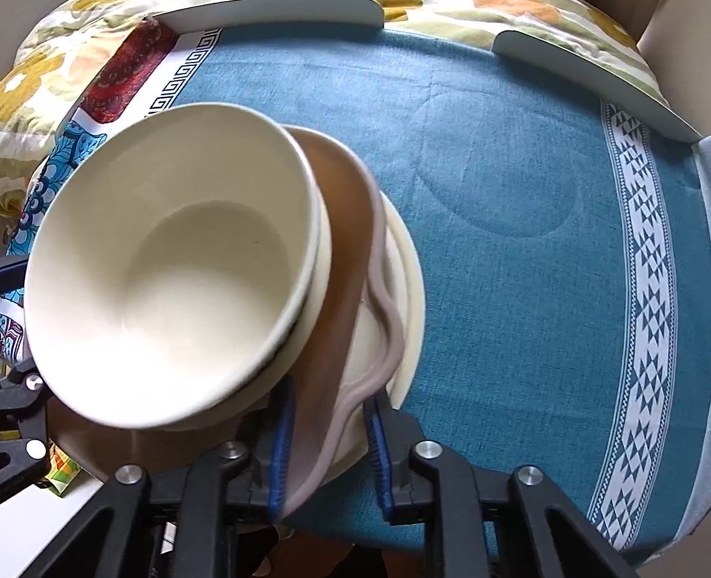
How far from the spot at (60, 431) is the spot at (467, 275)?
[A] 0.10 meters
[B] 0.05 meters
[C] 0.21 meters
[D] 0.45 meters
C
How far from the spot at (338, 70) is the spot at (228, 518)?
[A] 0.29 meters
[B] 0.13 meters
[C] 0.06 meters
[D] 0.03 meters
A
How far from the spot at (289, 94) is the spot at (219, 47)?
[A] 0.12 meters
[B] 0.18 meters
A
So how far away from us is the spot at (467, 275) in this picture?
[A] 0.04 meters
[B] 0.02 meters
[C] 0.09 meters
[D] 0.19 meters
D
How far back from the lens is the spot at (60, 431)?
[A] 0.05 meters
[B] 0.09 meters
B
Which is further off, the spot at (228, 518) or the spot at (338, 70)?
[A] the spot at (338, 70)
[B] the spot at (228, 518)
A
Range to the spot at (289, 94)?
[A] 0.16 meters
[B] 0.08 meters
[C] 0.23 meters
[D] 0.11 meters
C
